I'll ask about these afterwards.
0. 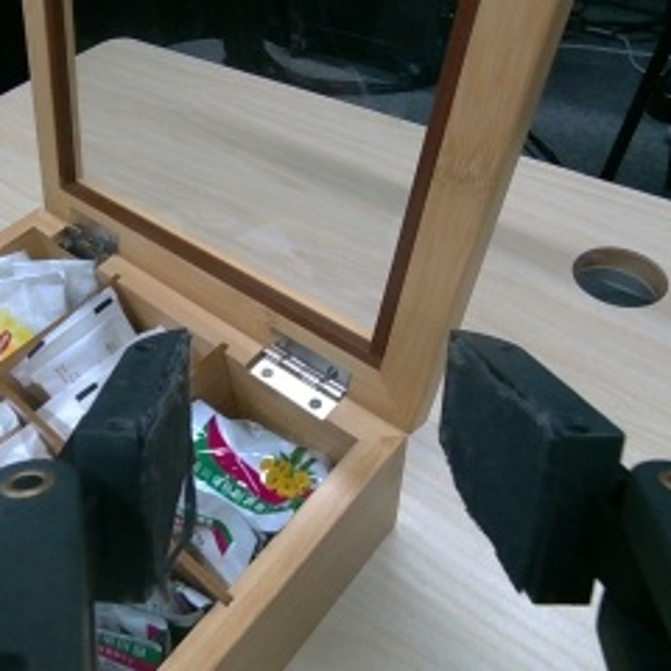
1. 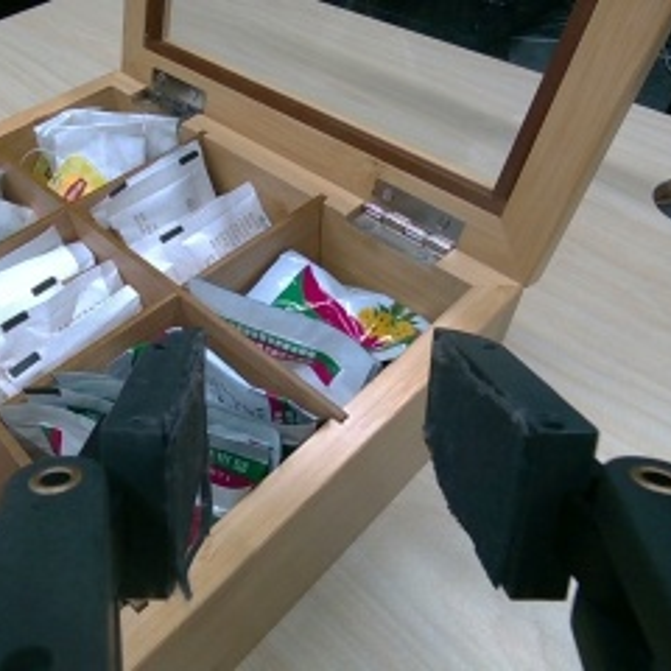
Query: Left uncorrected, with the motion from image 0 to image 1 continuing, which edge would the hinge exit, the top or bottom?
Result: Top.
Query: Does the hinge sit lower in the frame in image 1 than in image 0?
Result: No.
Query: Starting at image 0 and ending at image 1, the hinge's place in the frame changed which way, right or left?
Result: Right.
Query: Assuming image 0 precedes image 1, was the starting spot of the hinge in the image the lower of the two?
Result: Yes.
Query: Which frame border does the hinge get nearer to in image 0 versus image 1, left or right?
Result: Left.
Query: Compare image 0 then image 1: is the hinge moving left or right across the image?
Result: Right.
